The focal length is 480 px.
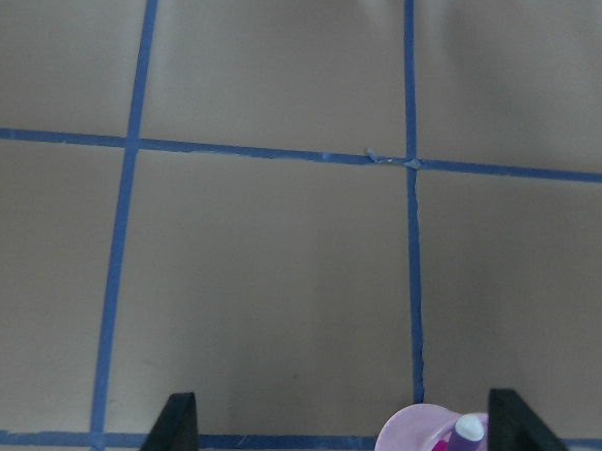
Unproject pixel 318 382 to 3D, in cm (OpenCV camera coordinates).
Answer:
(1.4, 12.3, 37.2)

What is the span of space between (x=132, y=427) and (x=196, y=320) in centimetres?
8.9

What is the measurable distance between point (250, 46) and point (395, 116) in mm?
150

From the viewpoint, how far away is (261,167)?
0.416 m

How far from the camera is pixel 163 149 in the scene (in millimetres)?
412

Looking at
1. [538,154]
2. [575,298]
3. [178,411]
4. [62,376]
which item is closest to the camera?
[178,411]

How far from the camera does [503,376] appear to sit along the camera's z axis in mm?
388

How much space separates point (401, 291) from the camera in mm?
399

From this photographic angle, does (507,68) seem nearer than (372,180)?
No

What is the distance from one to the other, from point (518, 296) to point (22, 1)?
516mm

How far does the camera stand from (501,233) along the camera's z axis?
422 millimetres

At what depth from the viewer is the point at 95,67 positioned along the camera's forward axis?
42.6cm

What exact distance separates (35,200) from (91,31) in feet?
0.543

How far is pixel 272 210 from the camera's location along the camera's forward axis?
406 millimetres

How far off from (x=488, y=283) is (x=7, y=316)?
0.387m

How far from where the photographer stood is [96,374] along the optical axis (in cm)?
35.7

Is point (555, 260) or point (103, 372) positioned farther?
point (555, 260)

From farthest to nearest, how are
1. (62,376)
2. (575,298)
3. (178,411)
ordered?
(575,298)
(62,376)
(178,411)

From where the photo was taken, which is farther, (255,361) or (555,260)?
(555,260)

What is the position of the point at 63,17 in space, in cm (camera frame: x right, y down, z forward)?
(-21.7, -19.0, 43.6)

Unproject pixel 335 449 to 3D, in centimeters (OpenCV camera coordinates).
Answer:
(2.7, 17.0, 36.0)

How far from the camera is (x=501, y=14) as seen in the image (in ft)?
1.600

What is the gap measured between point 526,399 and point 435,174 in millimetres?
203
